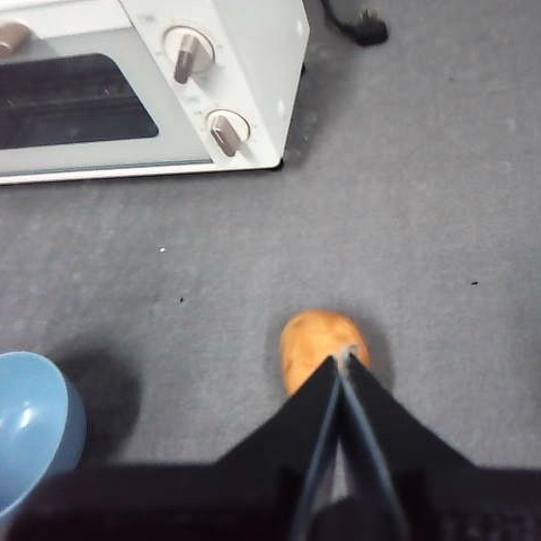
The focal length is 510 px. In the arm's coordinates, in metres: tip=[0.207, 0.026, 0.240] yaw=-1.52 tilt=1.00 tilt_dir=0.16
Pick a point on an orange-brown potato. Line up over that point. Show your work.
Orange-brown potato: at (315, 335)
Where the gripper would land: (401, 521)
Error right in the image ~ -0.049 m
Error up in the image ~ 0.105 m
Image right, in the arm's axes = (cos(yaw), sin(yaw)) = (cos(-1.52), sin(-1.52)) = (0.051, -0.999)
Image up, in the arm's axes = (-sin(yaw), cos(yaw)) = (0.999, 0.051)
Move = error right * image right + error up * image up = -0.049 * (0.051, -0.999) + 0.105 * (0.999, 0.051) = (0.102, 0.054) m
New position = tip + move = (0.207, 0.026) + (0.102, 0.054) = (0.309, 0.080) m
Distance to move = sqrt(0.102**2 + 0.054**2) = 0.115 m
Lined up before the move (within 0.02 m)? 0.115 >= 0.02, so no
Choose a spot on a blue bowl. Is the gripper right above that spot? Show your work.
Blue bowl: at (28, 408)
Where the gripper would land: (401, 521)
Error right in the image ~ -0.291 m
Error up in the image ~ 0.086 m
Image right, in the arm's axes = (cos(yaw), sin(yaw)) = (cos(-1.52), sin(-1.52)) = (0.051, -0.999)
Image up, in the arm's axes = (-sin(yaw), cos(yaw)) = (0.999, 0.051)
Move = error right * image right + error up * image up = -0.291 * (0.051, -0.999) + 0.086 * (0.999, 0.051) = (0.071, 0.295) m
New position = tip + move = (0.207, 0.026) + (0.071, 0.295) = (0.278, 0.321) m
Distance to move = sqrt(0.071**2 + 0.295**2) = 0.303 m
Lined up (within 0.02 m)? 0.303 >= 0.02, so no
